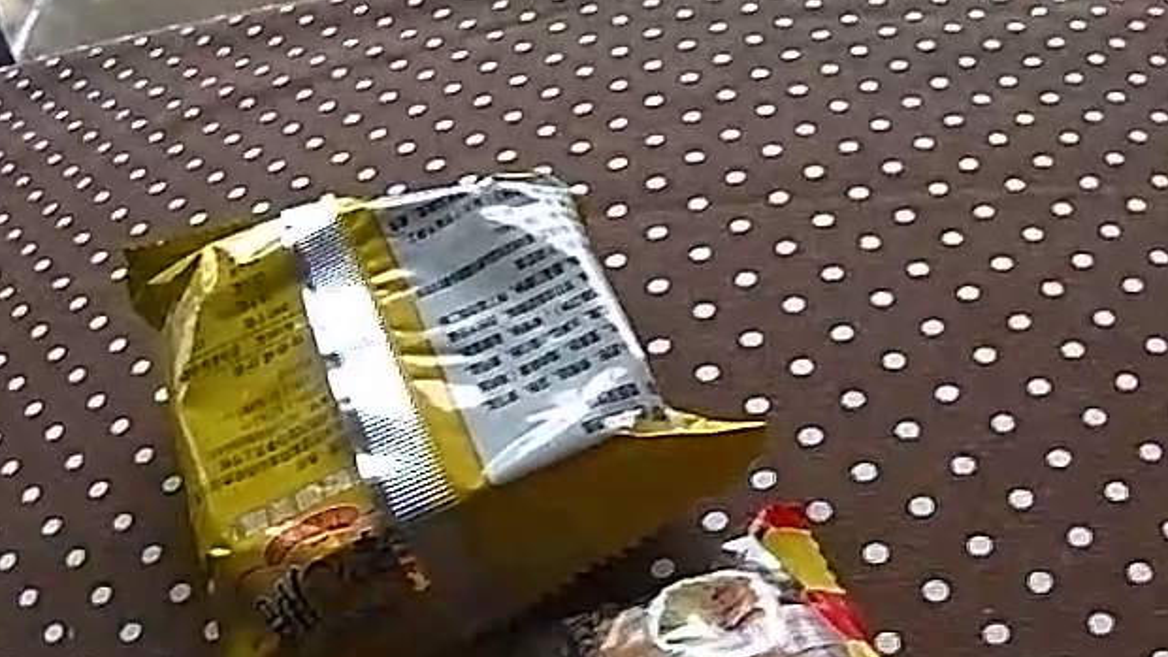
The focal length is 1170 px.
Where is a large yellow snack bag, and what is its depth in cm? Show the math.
Position in the image: (413, 401)
Opposite edges: (186, 485), (647, 366)
Span in pixels = sqrt((647 - 186)^2 + (485 - 366)^2) = 476 px
Real span: about 7.4 cm
Depth = focal length * real span / span in pixels = 1170 * 7.4 / 476 = 18.2 cm
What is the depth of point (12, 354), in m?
0.240
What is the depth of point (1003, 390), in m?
0.199
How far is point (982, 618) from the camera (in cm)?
17.1
